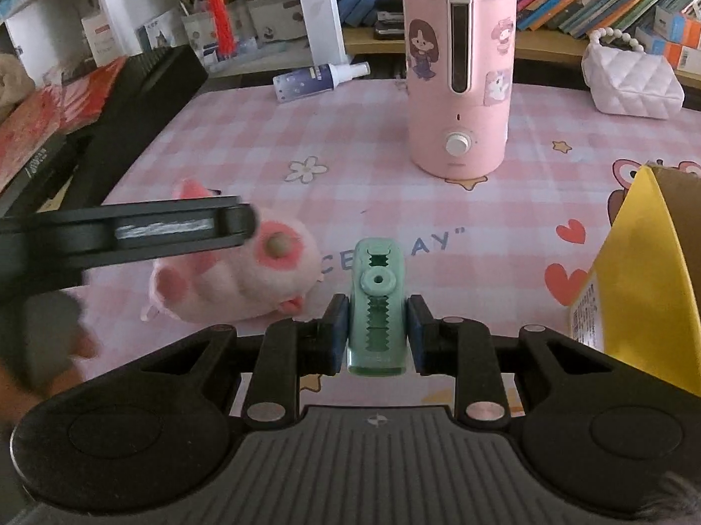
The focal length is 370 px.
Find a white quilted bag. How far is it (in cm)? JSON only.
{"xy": [627, 83], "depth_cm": 32.8}
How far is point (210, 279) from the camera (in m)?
0.19
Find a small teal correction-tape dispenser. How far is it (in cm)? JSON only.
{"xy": [375, 353], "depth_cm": 11.7}
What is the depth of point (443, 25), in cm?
21.5
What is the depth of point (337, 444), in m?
0.05
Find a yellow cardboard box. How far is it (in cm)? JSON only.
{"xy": [691, 261], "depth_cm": 15.1}
